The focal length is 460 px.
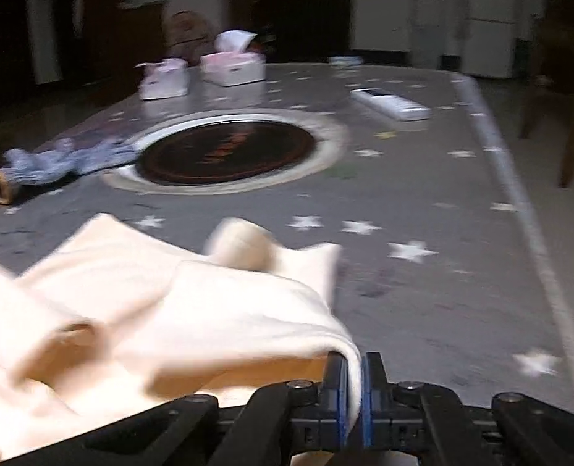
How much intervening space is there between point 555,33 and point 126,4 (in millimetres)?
3320

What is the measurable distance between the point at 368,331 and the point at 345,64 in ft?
2.832

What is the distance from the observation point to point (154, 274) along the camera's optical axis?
0.315 metres

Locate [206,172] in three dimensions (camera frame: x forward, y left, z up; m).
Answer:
(0.507, 0.091, 0.068)

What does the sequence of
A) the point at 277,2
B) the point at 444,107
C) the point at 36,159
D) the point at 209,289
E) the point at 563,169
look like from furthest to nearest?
the point at 277,2
the point at 563,169
the point at 444,107
the point at 36,159
the point at 209,289

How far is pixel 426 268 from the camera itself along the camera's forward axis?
320 millimetres

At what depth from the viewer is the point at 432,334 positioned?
0.260 metres

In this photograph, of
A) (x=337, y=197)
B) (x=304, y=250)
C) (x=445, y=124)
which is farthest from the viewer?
(x=445, y=124)

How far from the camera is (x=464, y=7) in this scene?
385.9 cm

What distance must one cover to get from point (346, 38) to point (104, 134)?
175.97 inches

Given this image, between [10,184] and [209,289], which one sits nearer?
[209,289]

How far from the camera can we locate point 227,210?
417 mm

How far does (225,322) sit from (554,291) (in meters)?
0.243

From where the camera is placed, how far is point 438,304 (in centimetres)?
28.4

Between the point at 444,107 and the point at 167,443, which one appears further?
the point at 444,107

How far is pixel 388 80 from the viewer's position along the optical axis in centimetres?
87.7

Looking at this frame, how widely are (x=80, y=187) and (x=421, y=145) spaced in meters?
0.412

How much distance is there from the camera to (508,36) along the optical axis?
3.783m

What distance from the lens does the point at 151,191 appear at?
0.467 metres

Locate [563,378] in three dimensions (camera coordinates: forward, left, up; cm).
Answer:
(21.7, -15.5, -8.3)

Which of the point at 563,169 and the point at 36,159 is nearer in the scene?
the point at 36,159

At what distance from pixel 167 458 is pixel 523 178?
2318mm

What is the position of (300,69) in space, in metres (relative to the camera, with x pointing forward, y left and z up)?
(0.990, -0.023, 0.369)
